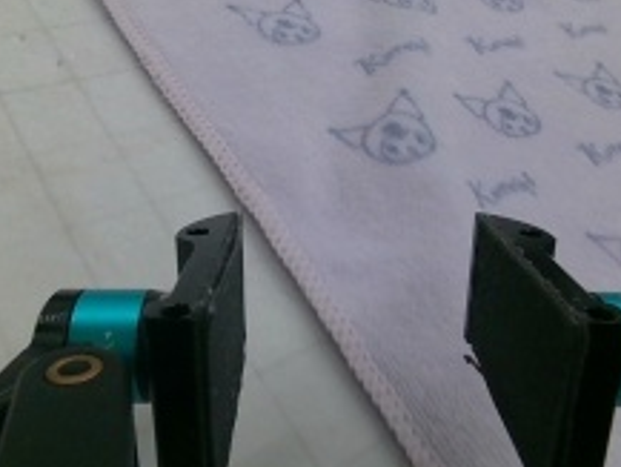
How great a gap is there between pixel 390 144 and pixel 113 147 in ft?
0.255

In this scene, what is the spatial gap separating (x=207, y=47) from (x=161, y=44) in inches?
0.55

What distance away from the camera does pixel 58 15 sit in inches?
7.12

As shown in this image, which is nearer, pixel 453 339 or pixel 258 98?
pixel 453 339

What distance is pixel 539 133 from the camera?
20.8cm

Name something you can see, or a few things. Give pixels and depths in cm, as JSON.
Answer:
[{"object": "towel", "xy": [553, 64], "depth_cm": 24.1}]

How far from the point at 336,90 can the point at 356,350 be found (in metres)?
0.091

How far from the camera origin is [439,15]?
0.785 feet

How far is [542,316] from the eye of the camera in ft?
0.260

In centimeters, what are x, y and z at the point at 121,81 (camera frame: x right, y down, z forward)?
(-5.2, -4.2, 17.0)

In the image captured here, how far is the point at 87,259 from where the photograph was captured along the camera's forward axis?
0.132 meters

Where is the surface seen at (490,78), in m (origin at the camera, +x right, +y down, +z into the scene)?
(0.064, -0.055, 0.221)

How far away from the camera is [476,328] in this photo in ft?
0.326

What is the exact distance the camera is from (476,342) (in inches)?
3.91

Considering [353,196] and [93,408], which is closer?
[93,408]

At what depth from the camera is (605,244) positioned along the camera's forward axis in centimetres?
18.1

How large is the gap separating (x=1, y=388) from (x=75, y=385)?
1.3 cm

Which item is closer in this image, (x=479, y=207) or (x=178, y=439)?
(x=178, y=439)
